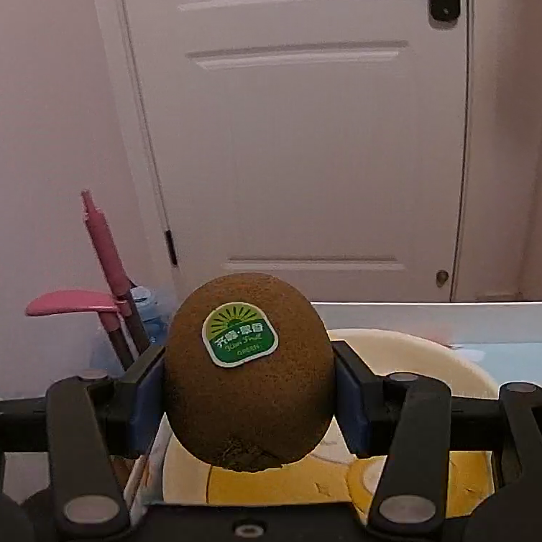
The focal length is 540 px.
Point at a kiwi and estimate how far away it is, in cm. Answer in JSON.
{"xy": [246, 402], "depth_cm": 12.3}
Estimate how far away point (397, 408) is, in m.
0.102
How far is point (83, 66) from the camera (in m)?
1.102
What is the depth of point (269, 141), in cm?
126.3
